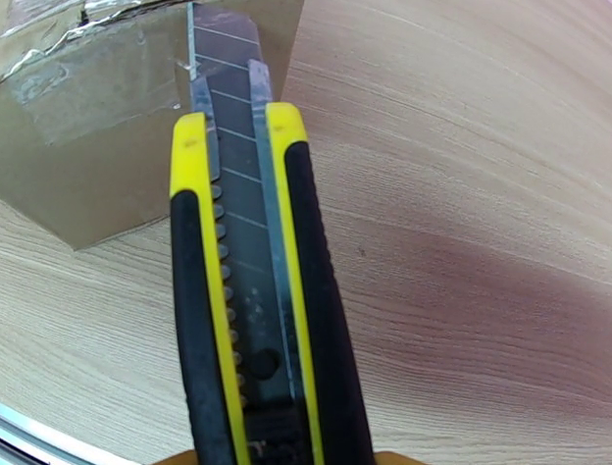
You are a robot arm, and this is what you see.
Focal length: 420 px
The distance from the camera to the yellow-black utility knife at pixel (252, 283) comes out to 74 mm.
The point at (232, 456) lies at roughly 61 mm from the camera.
Judging by eye, the point at (170, 362) is 222 mm from the camera.
Out of the point at (364, 50) and the point at (59, 411), closest to the camera is the point at (59, 411).
In terms of distance to the camera, between the point at (404, 22) and the point at (549, 347) the larger belongs to the point at (404, 22).
Relative to the camera, the point at (597, 216) sits at a depth of 295 mm.
